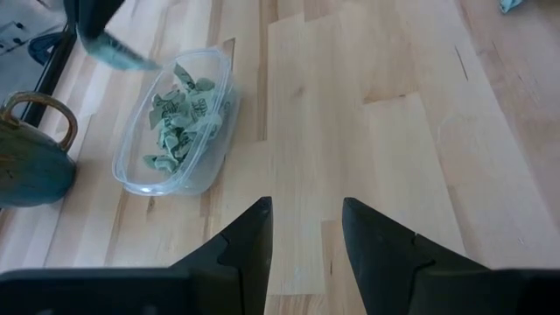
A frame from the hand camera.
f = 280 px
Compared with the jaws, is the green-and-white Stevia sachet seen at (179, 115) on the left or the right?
left
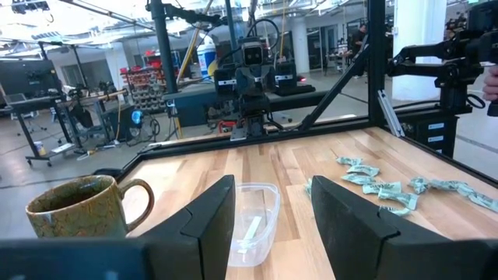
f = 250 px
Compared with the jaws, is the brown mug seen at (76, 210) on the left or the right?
left
